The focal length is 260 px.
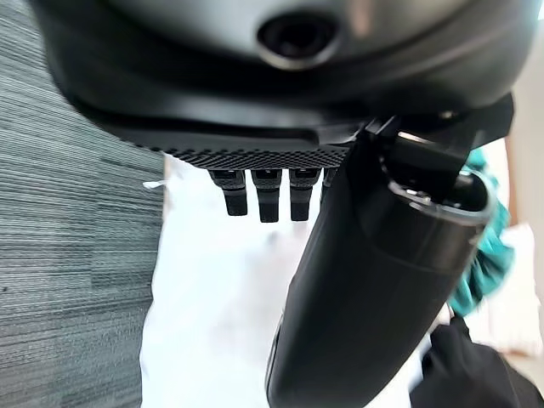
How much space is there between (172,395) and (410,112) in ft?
1.019

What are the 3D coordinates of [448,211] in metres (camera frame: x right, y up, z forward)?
(0.034, 0.001, 0.053)

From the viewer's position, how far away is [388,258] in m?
0.056

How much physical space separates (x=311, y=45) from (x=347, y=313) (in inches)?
2.31

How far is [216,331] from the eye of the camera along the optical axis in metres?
0.237

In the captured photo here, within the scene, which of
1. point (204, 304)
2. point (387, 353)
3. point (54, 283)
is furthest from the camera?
point (54, 283)

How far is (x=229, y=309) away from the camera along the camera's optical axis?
235mm

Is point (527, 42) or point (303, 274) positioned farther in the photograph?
point (303, 274)

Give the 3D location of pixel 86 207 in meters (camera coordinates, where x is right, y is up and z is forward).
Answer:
(-0.495, 0.015, 0.646)

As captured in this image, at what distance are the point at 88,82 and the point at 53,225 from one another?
0.747 m

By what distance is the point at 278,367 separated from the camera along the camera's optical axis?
8.5 centimetres

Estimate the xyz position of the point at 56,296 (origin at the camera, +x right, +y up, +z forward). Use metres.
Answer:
(-0.528, -0.191, 0.596)

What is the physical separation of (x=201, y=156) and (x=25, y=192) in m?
0.742

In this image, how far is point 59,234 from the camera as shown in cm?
60.9

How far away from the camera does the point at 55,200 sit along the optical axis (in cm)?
60.9

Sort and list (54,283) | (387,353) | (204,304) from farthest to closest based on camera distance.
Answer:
(54,283), (204,304), (387,353)

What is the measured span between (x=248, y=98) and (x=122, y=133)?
0.032m

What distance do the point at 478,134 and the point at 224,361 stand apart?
249mm

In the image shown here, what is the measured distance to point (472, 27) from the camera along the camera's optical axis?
0.044m

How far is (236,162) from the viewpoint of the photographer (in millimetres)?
87

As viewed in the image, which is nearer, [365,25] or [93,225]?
[365,25]

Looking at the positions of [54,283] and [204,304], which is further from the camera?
[54,283]

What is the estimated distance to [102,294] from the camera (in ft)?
2.156
